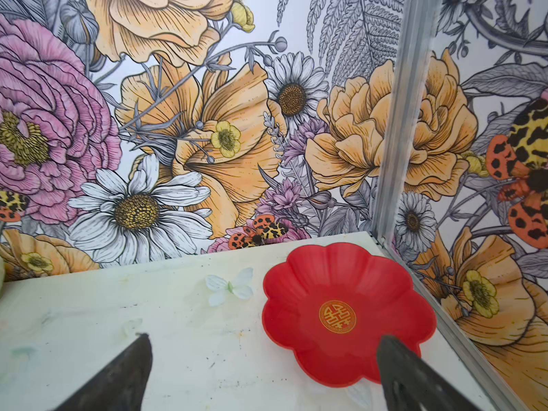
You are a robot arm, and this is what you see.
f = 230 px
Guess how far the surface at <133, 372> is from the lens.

About 7.4cm

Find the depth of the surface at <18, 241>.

About 49.7cm

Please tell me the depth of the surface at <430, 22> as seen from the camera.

About 39.3cm

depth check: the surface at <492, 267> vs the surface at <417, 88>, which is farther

The surface at <417, 88>

